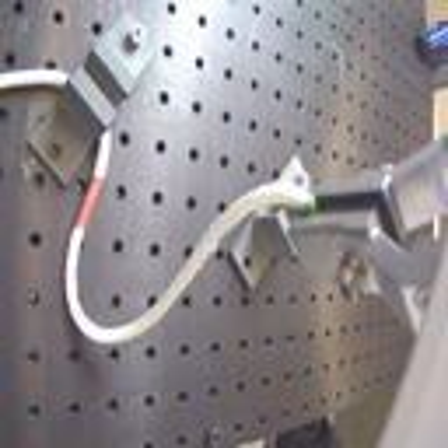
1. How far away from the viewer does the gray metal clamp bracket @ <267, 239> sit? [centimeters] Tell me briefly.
Somewhere near 27.0 cm.
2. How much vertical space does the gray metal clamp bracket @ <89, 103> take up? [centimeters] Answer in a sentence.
Its top is 2.8 cm up.
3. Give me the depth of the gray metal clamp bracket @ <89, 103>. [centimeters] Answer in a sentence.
The depth is 17.4 cm.
